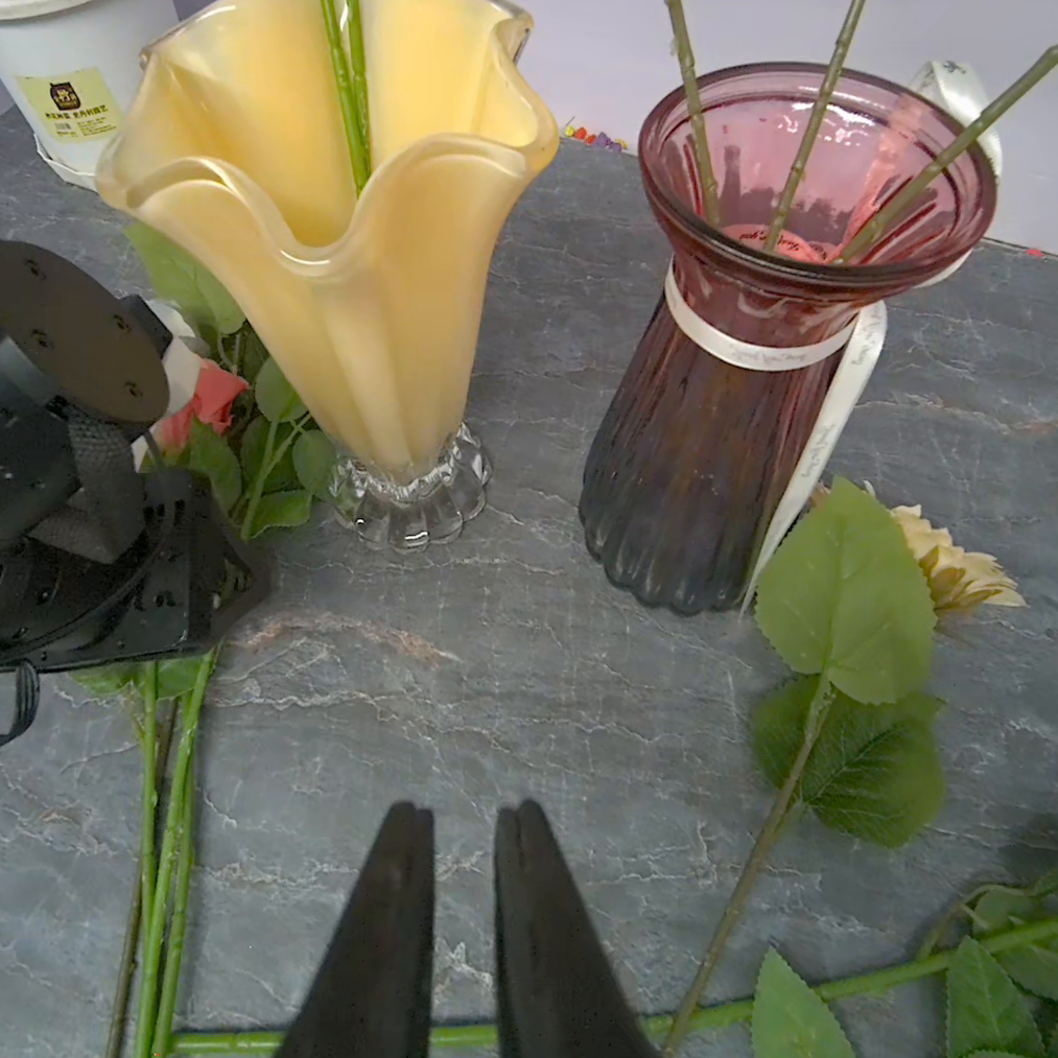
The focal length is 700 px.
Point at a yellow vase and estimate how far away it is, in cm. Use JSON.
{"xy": [357, 279], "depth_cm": 20.4}
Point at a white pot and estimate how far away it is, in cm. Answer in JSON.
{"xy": [65, 40], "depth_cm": 48.0}
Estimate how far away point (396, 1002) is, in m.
0.063
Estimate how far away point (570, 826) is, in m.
0.310
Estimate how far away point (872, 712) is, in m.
0.319
